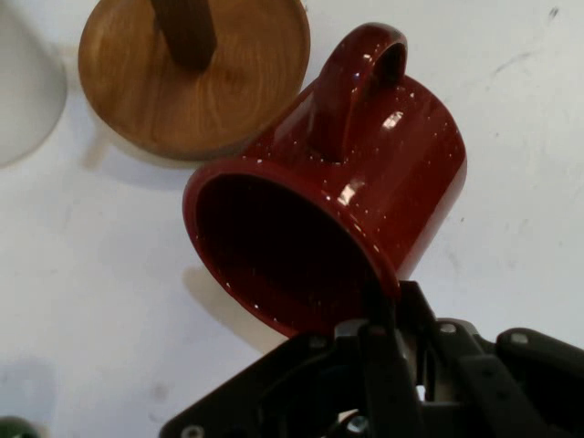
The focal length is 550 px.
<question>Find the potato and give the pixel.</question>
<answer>not in view</answer>
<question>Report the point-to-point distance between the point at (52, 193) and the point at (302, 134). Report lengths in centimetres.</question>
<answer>22.2</answer>
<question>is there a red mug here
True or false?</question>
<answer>true</answer>
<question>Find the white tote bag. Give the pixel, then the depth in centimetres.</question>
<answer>not found</answer>
